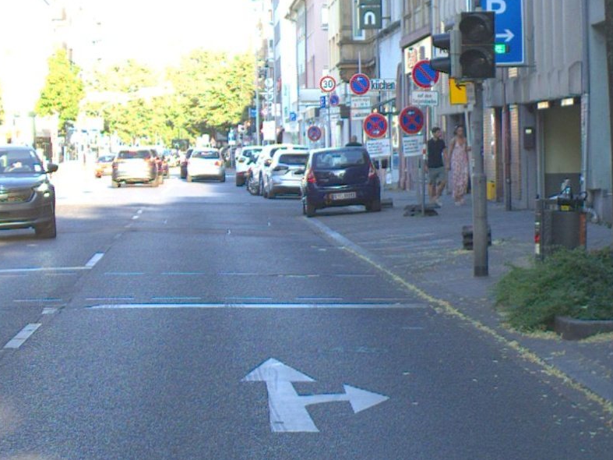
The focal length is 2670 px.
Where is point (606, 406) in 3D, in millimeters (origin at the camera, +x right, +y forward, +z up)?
(1733, 15489, -1014)

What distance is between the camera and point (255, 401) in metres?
15.6

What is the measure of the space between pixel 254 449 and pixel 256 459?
0.45 meters

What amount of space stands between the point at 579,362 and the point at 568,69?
3151 cm

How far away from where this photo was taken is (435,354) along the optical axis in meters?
19.2

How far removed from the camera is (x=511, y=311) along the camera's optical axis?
23.7 m

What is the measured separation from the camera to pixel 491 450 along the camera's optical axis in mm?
13248

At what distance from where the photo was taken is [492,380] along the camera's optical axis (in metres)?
17.1

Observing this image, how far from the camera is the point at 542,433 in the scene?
46.1ft

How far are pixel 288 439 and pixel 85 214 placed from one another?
3271 centimetres

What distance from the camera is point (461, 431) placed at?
554 inches

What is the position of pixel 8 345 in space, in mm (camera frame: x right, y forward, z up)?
(-2228, 19953, -853)

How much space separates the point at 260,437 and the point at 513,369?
4.39 m

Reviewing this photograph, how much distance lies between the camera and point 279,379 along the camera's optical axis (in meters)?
17.1

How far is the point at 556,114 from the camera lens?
5448 cm

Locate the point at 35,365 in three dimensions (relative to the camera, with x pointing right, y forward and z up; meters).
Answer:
(-1.85, 18.20, -0.92)
